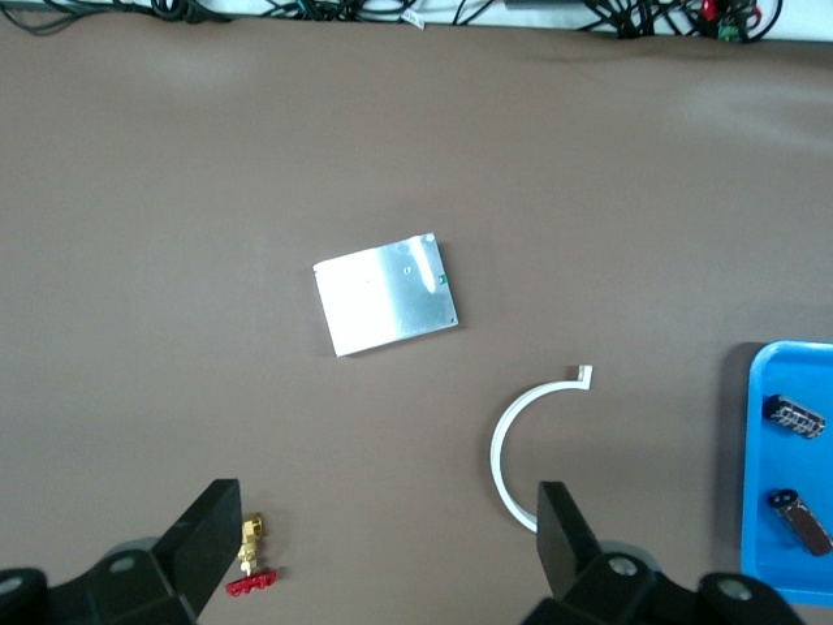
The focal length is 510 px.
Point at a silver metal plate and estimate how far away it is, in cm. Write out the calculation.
Pixel: (387, 294)
Edges: (323, 311), (446, 278)
Span in pixels = sqrt((446 - 323)^2 + (311 - 278)^2) = 127 px
Real span: about 13.2 cm
Distance from the camera = focal length * real span / span in pixels = 510 * 13.2 / 127 = 53.0 cm
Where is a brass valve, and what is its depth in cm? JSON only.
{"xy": [250, 560], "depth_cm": 53.1}
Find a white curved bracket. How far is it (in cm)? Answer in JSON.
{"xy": [496, 451], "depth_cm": 52.5}
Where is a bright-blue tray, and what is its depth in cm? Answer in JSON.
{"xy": [752, 469], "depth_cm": 50.8}
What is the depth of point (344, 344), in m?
0.521
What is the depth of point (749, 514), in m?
0.506
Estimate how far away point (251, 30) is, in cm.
57.8
